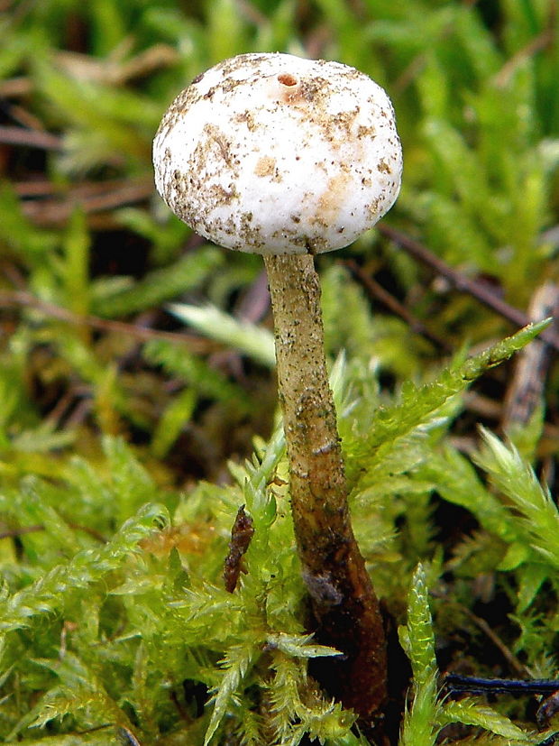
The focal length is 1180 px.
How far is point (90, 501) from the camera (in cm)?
7.7
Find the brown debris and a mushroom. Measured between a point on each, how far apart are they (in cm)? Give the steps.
Brown debris: pixel (237, 548), depth ~ 6.0 cm
Mushroom: pixel (293, 211), depth ~ 5.0 cm
Offset across the image ~ 1.6 cm
Depth offset = 6.0 - 5.0 = 1.0 cm
Straight-line distance = sqrt(offset across the image**2 + depth offset**2) = sqrt(1.6**2 + 1.0**2) = 1.9 cm
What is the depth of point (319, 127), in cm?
5.0
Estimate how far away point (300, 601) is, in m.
0.064
